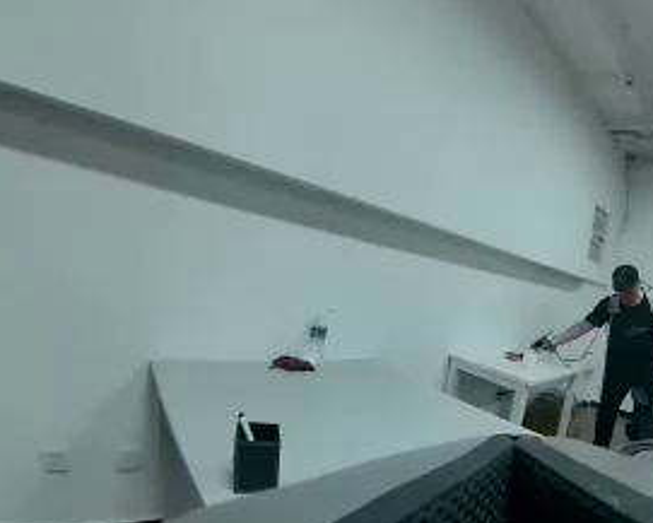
Input: What's the front-to-back distance from the surface at (331, 273) to the surface at (543, 234), relative to the camera?
A: 0.70 m
B: 0.49 m
C: 0.99 m
Output: B
Input: What's the front-to-back distance from the surface at (246, 478) to the surface at (516, 365), relative to the camera?
A: 1.08 m
B: 0.67 m
Output: A
Input: What's the front-to-back distance from the surface at (408, 210) to the surface at (536, 155), relative to the camera?
A: 0.40 m
B: 0.24 m
Output: A
Input: The surface at (408, 210) and the surface at (487, 263): distance?
A: 2.58 m
B: 1.75 m
C: 1.19 m
D: 0.81 m
Output: D
Input: the camera and the surface at (487, 263) more than 0.81 m apart?
A: No
B: Yes
Output: B
Input: Distance between the surface at (516, 365) and the surface at (331, 273) please
A: 0.55 m
B: 1.14 m
Output: B
